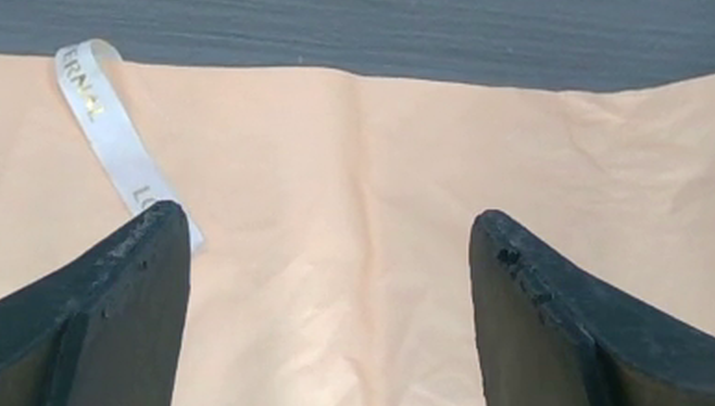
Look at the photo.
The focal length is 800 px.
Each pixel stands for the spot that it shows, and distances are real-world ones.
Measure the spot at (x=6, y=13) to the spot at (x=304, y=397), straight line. 0.28 m
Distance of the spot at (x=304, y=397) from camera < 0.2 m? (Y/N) N
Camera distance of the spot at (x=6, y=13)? 0.45 m
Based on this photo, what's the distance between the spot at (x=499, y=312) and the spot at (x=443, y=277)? 0.32 m
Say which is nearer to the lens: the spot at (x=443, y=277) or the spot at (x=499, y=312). the spot at (x=499, y=312)
